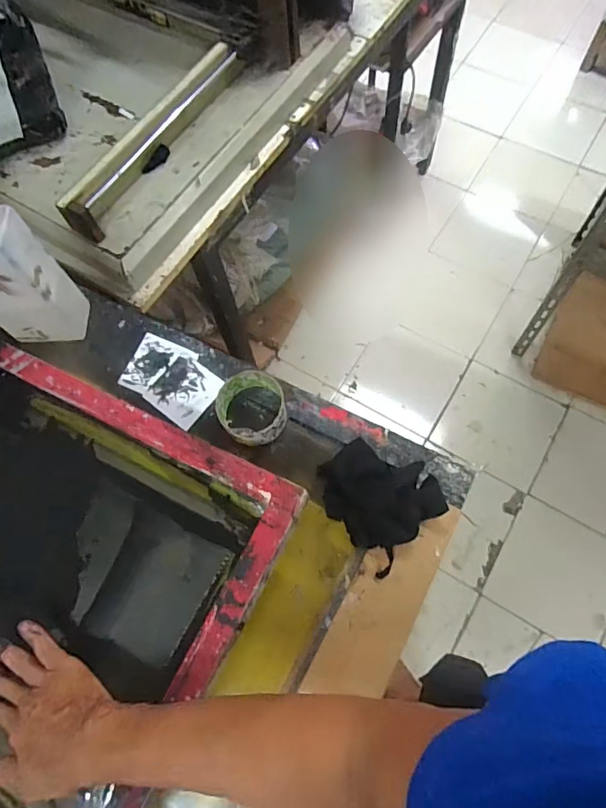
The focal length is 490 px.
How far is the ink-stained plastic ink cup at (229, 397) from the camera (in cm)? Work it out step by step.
Opposite edges: (251, 370), (251, 447)
Actual size ≈ 9.5 cm
Apparent size = 447 - 370 = 77 px
Depth = focal length × actual size / apparent size = 490 × 9.5 / 77 = 60.5 cm
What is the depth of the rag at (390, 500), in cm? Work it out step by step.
Opposite edges: (341, 448), (413, 540)
Actual size ≈ 13.4 cm
Apparent size = √((413 - 341)² + (540 - 448)²) = 117 px
Depth = focal length × actual size / apparent size = 490 × 13.4 / 117 = 56.1 cm
